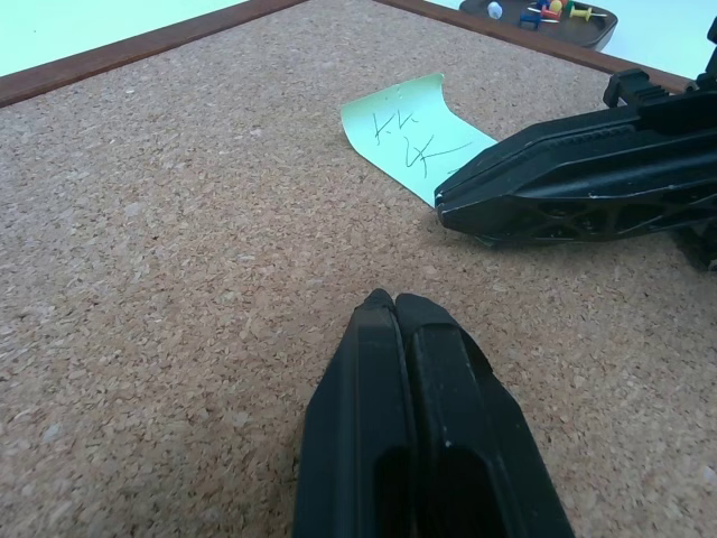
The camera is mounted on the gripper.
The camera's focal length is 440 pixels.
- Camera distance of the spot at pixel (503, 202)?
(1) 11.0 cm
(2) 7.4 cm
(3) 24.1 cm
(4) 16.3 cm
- (1) 11.0 cm
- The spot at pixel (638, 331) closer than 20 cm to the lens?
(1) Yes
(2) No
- (1) Yes
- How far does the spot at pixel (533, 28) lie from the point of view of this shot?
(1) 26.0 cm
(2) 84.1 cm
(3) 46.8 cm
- (1) 26.0 cm
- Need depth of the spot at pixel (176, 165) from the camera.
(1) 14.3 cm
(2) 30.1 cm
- (1) 14.3 cm
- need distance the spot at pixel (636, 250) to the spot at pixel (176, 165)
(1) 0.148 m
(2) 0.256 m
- (1) 0.148 m
